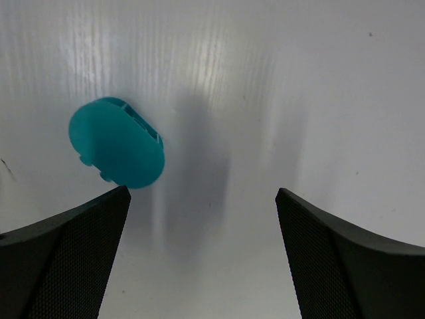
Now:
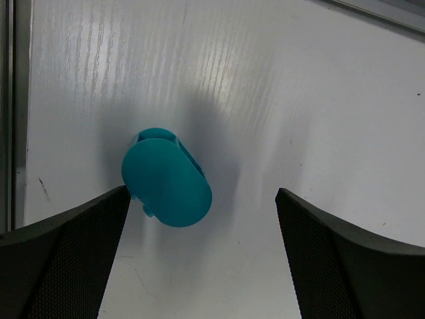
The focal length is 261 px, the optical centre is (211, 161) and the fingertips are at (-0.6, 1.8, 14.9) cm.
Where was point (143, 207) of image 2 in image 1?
[100, 174]
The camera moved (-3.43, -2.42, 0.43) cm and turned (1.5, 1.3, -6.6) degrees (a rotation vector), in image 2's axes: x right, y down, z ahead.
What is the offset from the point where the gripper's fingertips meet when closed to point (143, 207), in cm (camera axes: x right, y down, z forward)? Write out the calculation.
In image 1: (100, 174)
Lens distortion: small
Corrected for the turn = (100, 174) rotated by (-1.5, -1.3, 6.6) degrees = (92, 168)
Shift in x = 92 - 143 = -51 px
Pixels from centre = 92 - 211 = -119 px
Depth = (focal length × move right - pixels from centre × move ahead) / shift = (261 × (-3.43) - (-119) × 0.43) / (-51) = (-895.23 - (-51.17)) / (-51) = -844.06 / (-51) = 16.6 cm
Right of the camera = (x - centre x) × depth / focal length = (143 - 211) × 16.6 / 261 = -4.3 cm
Down from the camera = (y - centre y) × depth / focal length = (207 - 161) × 16.6 / 261 = 2.9 cm
Offset = (right, down, depth) - fingertips = (-4.3, 2.9, 16.6) - (-0.6, 1.8, 14.9) = (-3.7, 1.1, 1.7) cm
Would the fingertips close on that exact spot? no
